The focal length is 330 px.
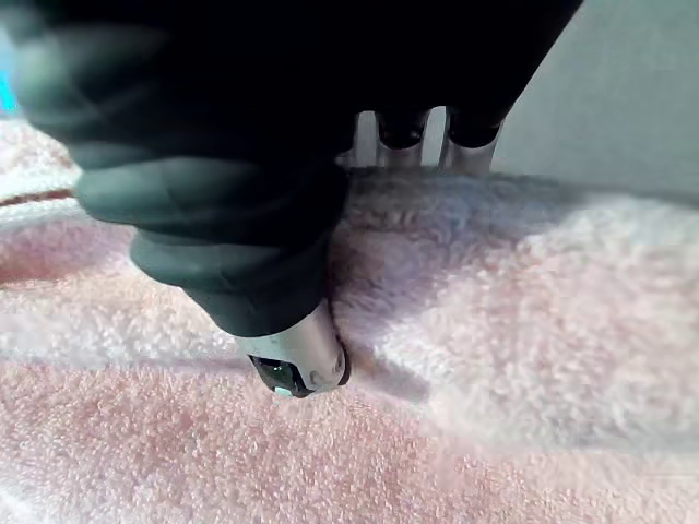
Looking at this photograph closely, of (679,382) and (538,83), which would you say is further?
(538,83)

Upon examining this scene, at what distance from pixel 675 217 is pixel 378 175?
8.4cm

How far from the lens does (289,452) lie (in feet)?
0.502

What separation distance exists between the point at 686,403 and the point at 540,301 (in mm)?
41

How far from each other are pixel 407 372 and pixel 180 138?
0.334 feet

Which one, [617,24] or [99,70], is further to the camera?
[617,24]

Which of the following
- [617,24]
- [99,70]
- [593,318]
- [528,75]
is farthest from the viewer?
[617,24]

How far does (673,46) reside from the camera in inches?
5.00

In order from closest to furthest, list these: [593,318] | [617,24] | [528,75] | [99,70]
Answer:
1. [99,70]
2. [528,75]
3. [593,318]
4. [617,24]

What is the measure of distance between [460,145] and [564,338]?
70 millimetres

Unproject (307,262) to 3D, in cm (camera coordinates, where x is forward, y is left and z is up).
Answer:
(8.0, 0.8, 0.3)

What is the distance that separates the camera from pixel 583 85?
0.445 ft

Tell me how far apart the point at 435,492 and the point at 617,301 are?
11.8 centimetres

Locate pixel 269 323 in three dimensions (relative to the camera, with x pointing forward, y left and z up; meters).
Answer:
(0.067, 0.015, -0.010)

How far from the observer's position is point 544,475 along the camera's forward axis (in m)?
0.156

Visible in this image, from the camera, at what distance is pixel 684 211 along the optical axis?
91mm

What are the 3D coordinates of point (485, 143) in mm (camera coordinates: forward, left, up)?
(108, -47, 43)

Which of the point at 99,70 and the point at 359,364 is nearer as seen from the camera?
the point at 99,70

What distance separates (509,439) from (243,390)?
10.5 centimetres

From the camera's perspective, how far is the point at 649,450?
11.0 centimetres

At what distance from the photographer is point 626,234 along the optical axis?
0.298ft

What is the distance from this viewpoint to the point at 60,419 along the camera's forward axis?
0.141 m

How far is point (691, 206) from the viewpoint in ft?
0.277
